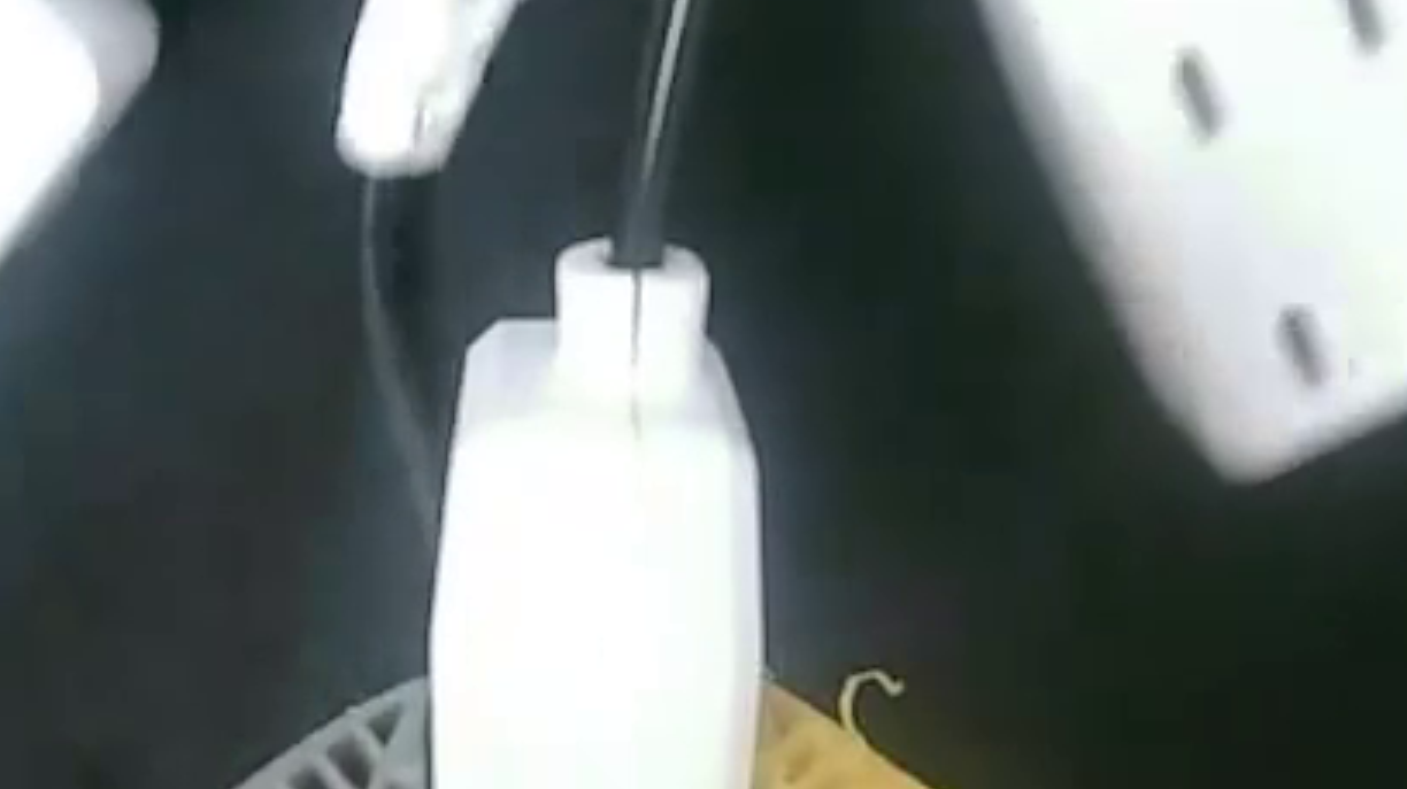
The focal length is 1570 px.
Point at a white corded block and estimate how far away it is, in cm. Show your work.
Location: (598, 601)
Edge pixels: (432, 663), (760, 663)
Size in the image = 760 - 432 = 328 px
Actual size ≈ 2.4 cm
Depth = focal length * actual size / size in the image = 1570 * 2.4 / 328 = 11.5 cm
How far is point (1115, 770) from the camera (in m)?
0.160
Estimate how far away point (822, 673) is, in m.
0.152
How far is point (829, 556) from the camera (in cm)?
14.6
